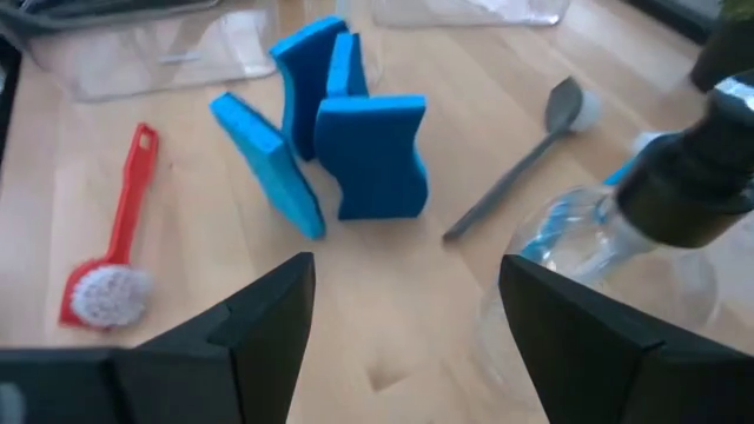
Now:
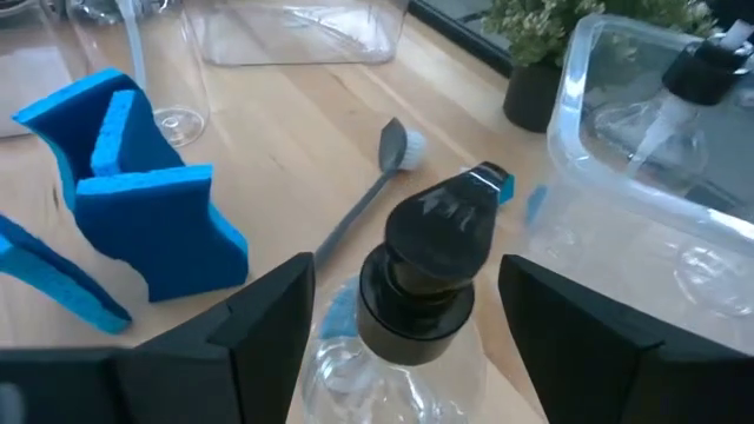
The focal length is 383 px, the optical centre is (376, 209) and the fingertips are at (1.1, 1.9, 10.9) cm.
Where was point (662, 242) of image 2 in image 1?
out of view
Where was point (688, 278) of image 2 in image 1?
out of view
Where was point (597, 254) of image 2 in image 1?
out of view
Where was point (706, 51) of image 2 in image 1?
out of view
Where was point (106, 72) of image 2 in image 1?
[328, 19]
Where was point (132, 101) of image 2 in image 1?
[352, 42]
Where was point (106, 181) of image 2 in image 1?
[342, 102]
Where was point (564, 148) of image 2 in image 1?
out of view
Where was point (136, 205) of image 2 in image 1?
[360, 126]
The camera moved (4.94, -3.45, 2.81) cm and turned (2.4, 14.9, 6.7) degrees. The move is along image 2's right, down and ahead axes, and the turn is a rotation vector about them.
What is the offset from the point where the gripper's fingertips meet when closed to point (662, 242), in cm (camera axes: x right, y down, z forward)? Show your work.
In image 1: out of view, so can't triangulate
Depth ~ 18.5 cm
Right of the camera ~ 14.0 cm
Down from the camera ~ 1.6 cm
From the fingertips = (right, down, depth) - fingertips = (14.0, 1.6, 18.5) - (1.1, 1.9, 10.9) = (12.9, -0.3, 7.6) cm
Between the fingers? no
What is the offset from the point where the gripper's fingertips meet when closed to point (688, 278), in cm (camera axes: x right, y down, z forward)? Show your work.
In image 1: out of view, so can't triangulate
Depth ~ 19.2 cm
Right of the camera ~ 15.9 cm
Down from the camera ~ 3.5 cm
From the fingertips = (right, down, depth) - fingertips = (15.9, 3.5, 19.2) - (1.1, 1.9, 10.9) = (14.8, 1.6, 8.3) cm
Between the fingers? no
